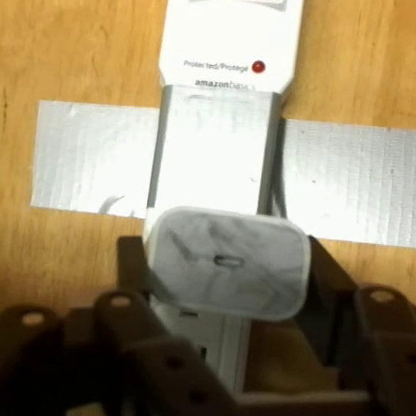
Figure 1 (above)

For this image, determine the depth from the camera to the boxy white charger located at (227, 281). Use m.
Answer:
0.152 m
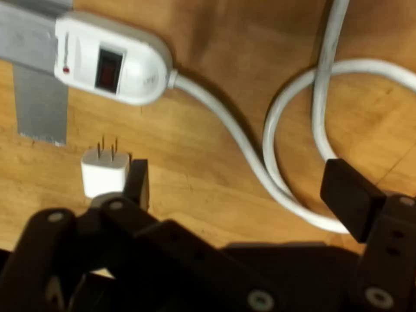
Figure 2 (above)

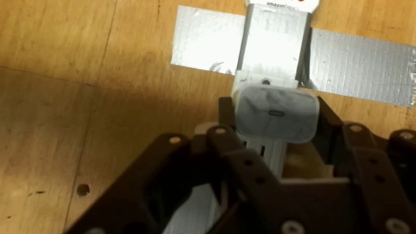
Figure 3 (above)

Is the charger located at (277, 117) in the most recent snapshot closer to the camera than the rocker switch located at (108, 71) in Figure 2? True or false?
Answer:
True
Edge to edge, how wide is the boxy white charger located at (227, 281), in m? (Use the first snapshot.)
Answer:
0.028 m
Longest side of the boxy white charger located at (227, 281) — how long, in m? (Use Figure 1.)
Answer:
0.045 m
